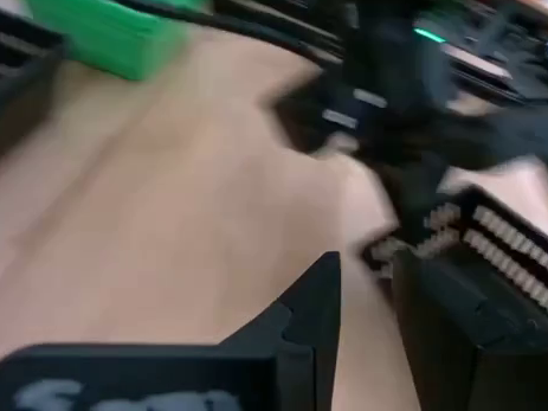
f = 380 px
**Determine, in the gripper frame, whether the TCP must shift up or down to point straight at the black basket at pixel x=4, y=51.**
up

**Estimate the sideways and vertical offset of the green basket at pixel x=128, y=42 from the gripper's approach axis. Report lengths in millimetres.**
175 mm left, 68 mm up

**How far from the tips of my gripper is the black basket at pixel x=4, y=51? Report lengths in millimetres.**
306 mm

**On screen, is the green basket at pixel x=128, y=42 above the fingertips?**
yes

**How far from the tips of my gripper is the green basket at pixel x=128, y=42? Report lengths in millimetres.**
305 mm

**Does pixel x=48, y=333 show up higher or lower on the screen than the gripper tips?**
lower

